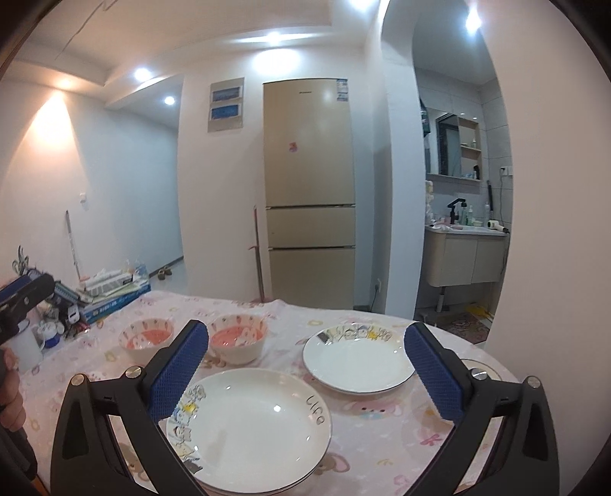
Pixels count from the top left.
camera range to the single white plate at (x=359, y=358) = 0.4 meters.
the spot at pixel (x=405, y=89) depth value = 1.2 meters.
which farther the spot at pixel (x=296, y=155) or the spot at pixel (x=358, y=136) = The spot at pixel (x=358, y=136).
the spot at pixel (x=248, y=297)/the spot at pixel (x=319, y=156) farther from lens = The spot at pixel (x=248, y=297).
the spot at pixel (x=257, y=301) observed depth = 1.8 meters.
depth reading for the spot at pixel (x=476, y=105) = 1.5 meters.
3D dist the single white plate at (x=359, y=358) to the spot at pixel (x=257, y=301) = 1.5 meters.
